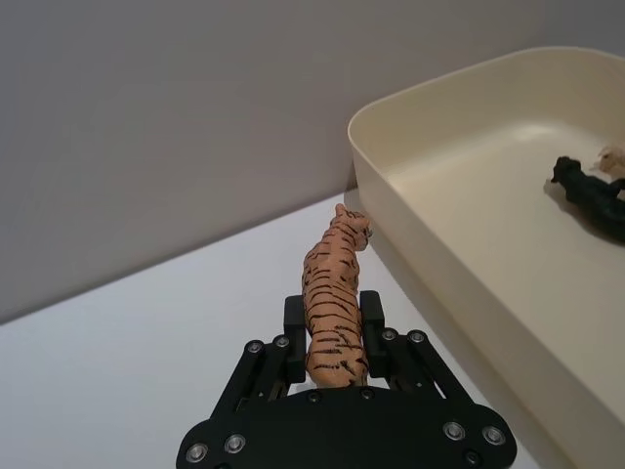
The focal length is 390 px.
Which of these is closer to the viewer: pixel [17, 345] or the tiger located at [334, 298]?
the tiger located at [334, 298]

For pixel [508, 126] and pixel [341, 31], which is farther from the camera?
pixel [508, 126]

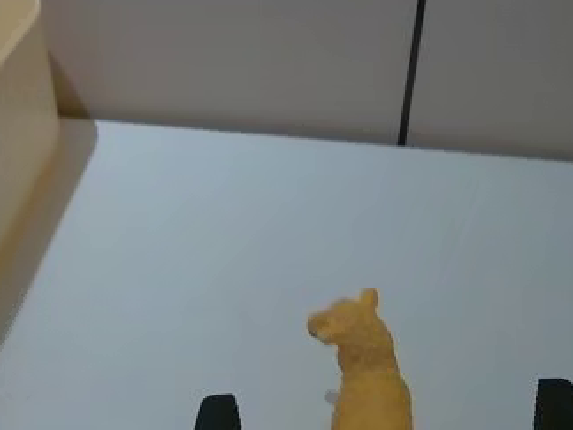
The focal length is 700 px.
Which of these is closer to the viewer: pixel [197, 115] or pixel [315, 384]?
pixel [315, 384]

For pixel [492, 167] and pixel [112, 349], which is farther from the camera?
pixel [492, 167]

